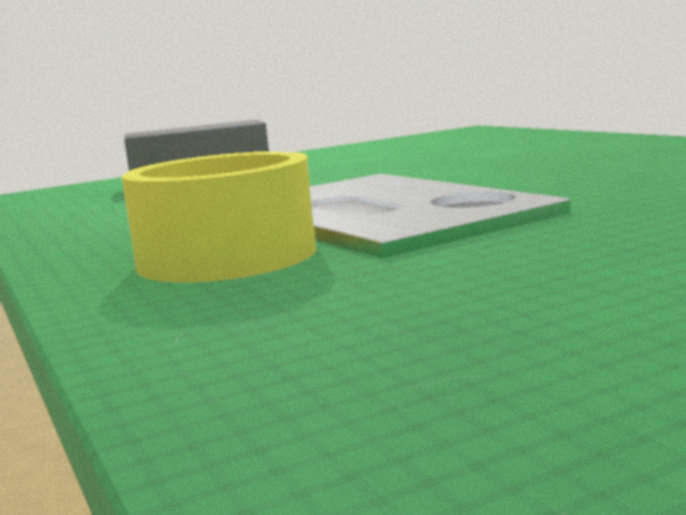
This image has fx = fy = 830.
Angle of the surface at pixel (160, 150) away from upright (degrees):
0
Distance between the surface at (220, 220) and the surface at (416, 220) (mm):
111
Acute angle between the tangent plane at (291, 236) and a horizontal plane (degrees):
90
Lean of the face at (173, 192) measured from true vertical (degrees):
0
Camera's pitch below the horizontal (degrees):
14
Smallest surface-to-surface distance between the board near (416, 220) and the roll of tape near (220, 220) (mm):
4
